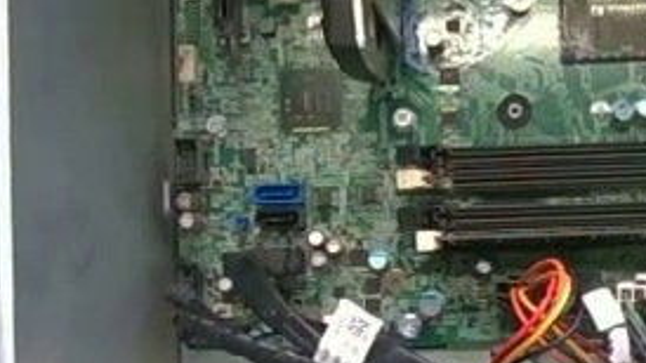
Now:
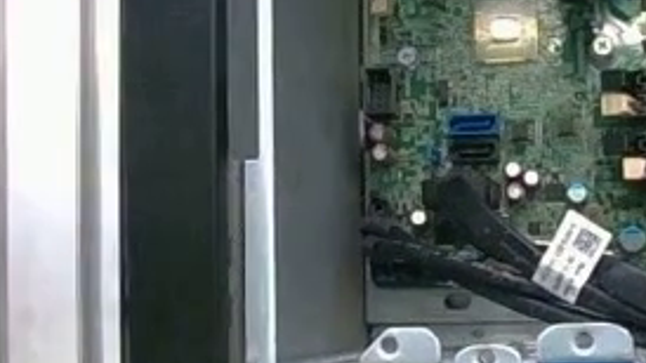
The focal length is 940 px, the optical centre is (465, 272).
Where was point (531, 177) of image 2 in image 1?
[333, 246]
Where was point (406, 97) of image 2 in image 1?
[215, 165]
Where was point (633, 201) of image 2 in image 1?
[432, 267]
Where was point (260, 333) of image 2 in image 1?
out of view
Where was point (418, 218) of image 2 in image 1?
[225, 284]
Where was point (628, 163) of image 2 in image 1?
[421, 236]
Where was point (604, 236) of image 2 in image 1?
[375, 322]
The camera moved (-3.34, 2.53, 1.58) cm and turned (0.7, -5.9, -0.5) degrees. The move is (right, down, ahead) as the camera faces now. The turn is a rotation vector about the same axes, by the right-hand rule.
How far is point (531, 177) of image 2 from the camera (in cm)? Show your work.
Match in image 1: (333, 246)
Lens distortion: small
Corrected for the turn = (333, 246) rotated by (-0.7, 5.9, 0.5) degrees = (431, 257)
Parallax in x = 431 - 531 = -100 px
Pixels from centre = 431 - 465 = -34 px
Depth = (focal length × move right - pixels from centre × move ahead) / parallax = (940 × (-3.34) - (-34) × 1.58) / (-100) = (-3139.6 - (-53.72)) / (-100) = -3085.88 / (-100) = 30.9 cm
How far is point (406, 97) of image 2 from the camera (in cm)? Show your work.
Match in image 1: (215, 165)
Lens distortion: small
Corrected for the turn = (215, 165) rotated by (-0.7, 5.9, 0.5) degrees = (317, 177)
Parallax in x = 317 - 406 = -89 px
Pixels from centre = 317 - 465 = -148 px
Depth = (focal length × move right - pixels from centre × move ahead) / parallax = (940 × (-3.34) - (-148) × 1.58) / (-89) = (-3139.6 - (-233.84)) / (-89) = -2905.76 / (-89) = 32.6 cm
